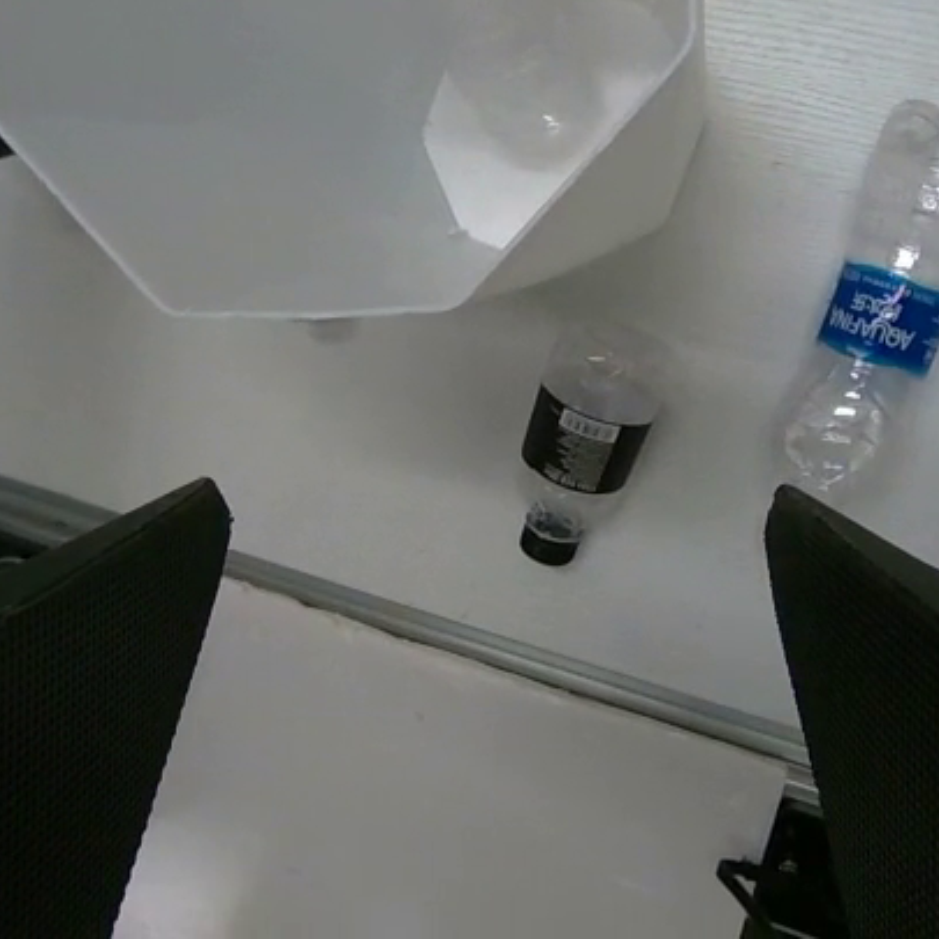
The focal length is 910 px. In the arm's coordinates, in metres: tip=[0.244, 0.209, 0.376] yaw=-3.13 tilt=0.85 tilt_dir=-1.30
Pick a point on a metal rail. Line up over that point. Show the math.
Metal rail: pixel (485, 638)
Spot straight below the gripper: (710, 381)
Error right in the image ≈ -0.130 m
Error up in the image ≈ -0.160 m
Image right, in the arm's axes = (cos(yaw), sin(yaw)) = (cos(-3.13), sin(-3.13)) = (-1.000, -0.012)
Image up, in the arm's axes = (-sin(yaw), cos(yaw)) = (0.012, -1.000)
Move = error right × image right + error up × image up = -0.130 × (-1.000, -0.012) + (-0.160) × (0.012, -1.000) = (0.128, 0.162) m
Goal = tip + move = (0.244, 0.209) + (0.128, 0.162) = (0.372, 0.371) m
Length of the move = √(0.128² + 0.162²) = 0.206 m
Already lined up (within 0.02 m)? 0.206 ≥ 0.02, so no
